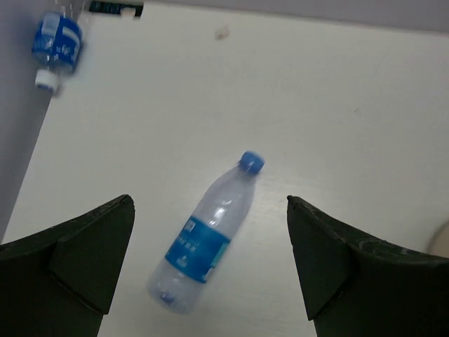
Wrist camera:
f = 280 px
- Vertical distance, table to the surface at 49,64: 35mm
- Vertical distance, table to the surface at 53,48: 55mm
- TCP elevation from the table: 253mm
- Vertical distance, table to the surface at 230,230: 47mm
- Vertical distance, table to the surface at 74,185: 0mm
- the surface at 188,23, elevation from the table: 0mm
